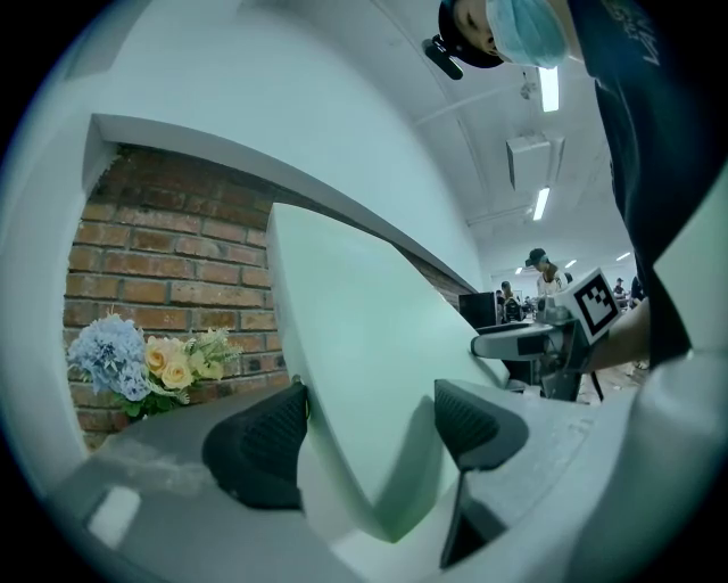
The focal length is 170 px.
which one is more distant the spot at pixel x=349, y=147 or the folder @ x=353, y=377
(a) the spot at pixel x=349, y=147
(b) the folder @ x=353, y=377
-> (a) the spot at pixel x=349, y=147
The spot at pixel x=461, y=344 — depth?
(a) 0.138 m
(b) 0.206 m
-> (a) 0.138 m
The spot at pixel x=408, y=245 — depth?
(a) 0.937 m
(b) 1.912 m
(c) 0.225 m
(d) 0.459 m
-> (a) 0.937 m
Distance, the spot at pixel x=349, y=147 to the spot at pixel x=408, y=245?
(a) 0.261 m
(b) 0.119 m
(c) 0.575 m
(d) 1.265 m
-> (c) 0.575 m
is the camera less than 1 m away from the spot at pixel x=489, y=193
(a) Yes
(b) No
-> (b) No
